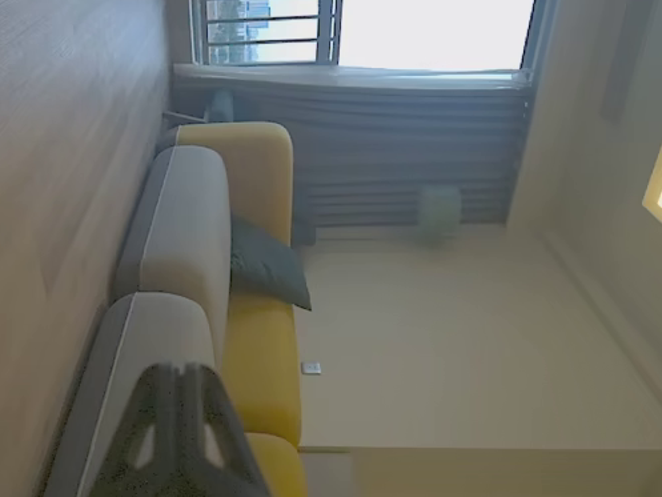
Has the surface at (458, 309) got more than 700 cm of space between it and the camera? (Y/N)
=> N
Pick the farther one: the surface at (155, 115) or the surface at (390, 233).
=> surface at (390, 233)
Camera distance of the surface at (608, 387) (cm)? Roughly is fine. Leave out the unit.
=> 312
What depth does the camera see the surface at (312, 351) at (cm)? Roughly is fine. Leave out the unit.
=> 317
